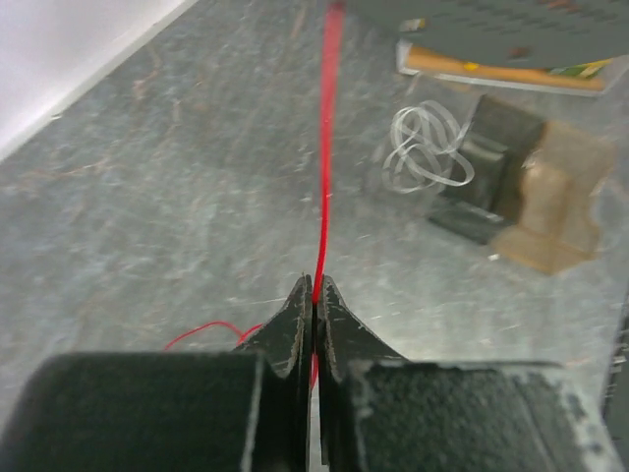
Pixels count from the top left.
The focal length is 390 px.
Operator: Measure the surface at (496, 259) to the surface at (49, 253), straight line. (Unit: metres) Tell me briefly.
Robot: The estimated distance from the surface at (49, 253) to the surface at (496, 259) is 0.493 metres.
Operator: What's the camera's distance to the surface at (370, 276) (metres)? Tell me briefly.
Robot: The camera sees the surface at (370, 276) at a depth of 0.421 metres.
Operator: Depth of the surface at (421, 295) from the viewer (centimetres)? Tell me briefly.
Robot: Relative to the camera, the surface at (421, 295) sits at a depth of 41.6 centimetres.
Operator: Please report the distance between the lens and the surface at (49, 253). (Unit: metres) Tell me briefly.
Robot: The surface at (49, 253) is at a depth of 0.409 metres.
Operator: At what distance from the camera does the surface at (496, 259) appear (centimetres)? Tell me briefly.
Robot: The surface at (496, 259) lies at roughly 44.0 centimetres from the camera.
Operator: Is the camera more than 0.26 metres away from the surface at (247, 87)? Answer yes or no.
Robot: Yes
